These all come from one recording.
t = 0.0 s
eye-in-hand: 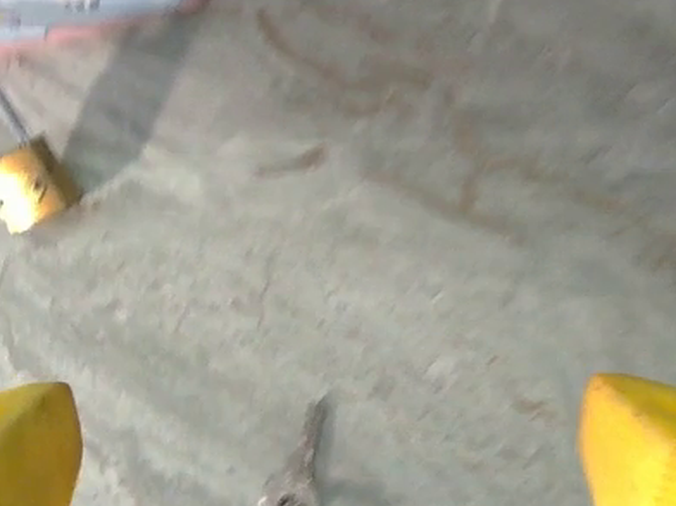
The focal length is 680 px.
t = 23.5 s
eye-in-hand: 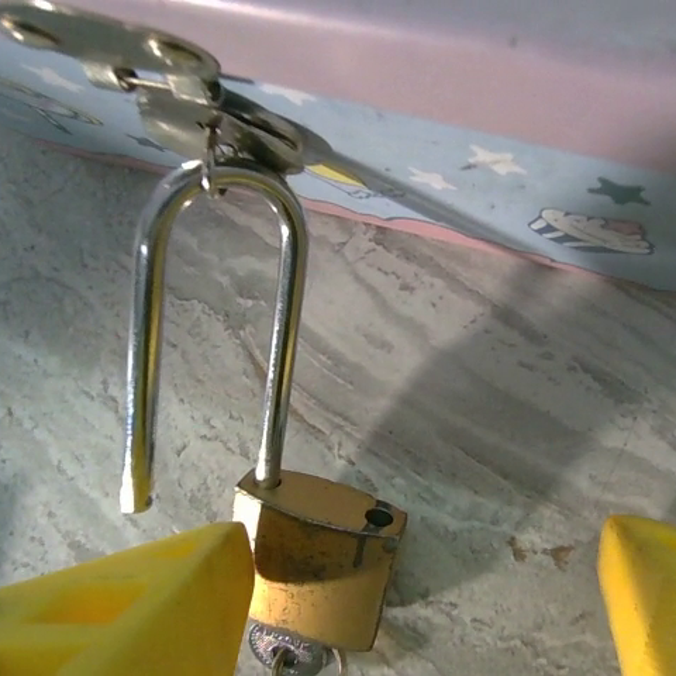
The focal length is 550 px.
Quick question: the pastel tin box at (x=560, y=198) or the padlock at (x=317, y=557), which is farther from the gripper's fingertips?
pastel tin box
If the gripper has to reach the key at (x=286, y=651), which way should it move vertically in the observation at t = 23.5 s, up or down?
down
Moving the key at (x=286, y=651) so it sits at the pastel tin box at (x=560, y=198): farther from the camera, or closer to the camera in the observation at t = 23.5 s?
closer
